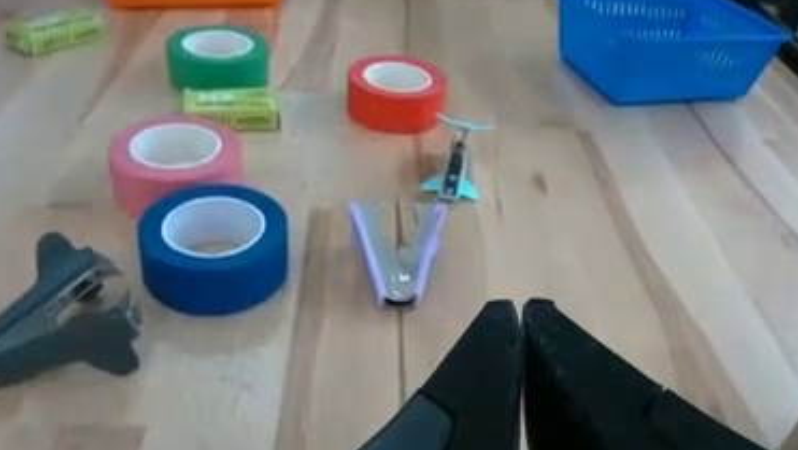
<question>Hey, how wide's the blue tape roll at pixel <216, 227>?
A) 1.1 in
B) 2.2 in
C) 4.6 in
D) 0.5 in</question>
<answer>B)</answer>
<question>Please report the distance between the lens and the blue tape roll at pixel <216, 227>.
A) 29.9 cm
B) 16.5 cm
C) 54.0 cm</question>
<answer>A)</answer>
